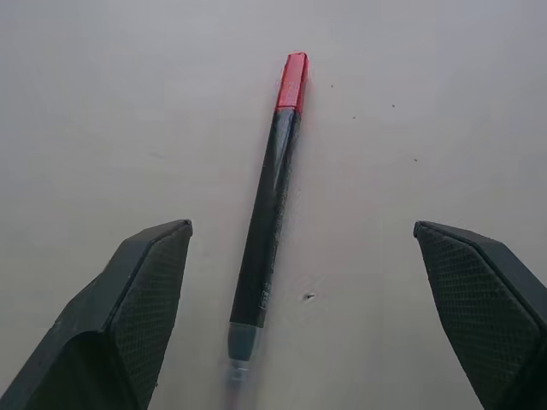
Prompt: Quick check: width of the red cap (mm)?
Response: 10 millimetres

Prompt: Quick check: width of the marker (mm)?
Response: 10 millimetres

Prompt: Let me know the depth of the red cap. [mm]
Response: 145 millimetres

